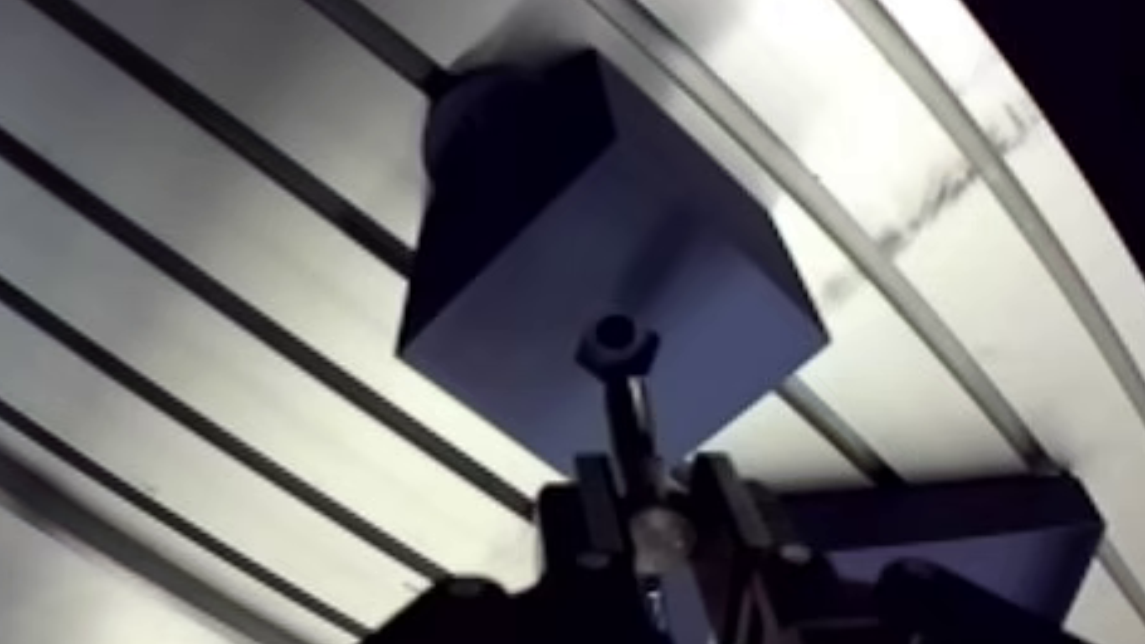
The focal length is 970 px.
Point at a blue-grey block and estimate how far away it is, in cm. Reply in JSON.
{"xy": [590, 222], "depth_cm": 20.5}
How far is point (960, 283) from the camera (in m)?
0.287
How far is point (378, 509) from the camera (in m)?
0.354
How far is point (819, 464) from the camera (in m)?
0.334
